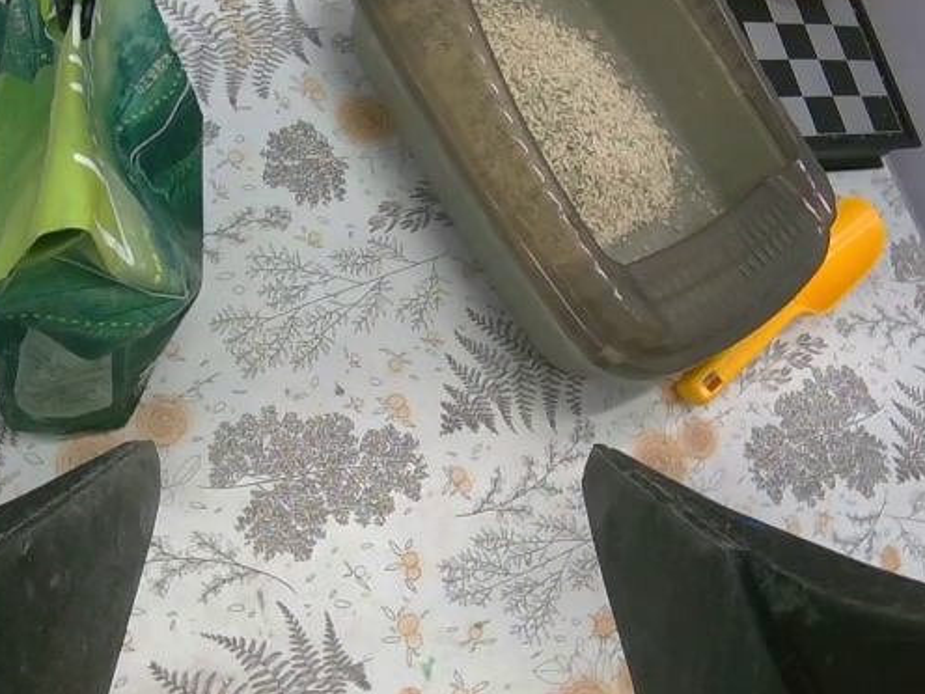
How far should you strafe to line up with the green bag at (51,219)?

left 10 cm

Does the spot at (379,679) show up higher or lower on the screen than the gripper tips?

lower

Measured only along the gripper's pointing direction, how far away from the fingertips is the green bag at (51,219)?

about 9 cm

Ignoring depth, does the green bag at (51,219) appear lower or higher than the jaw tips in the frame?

higher

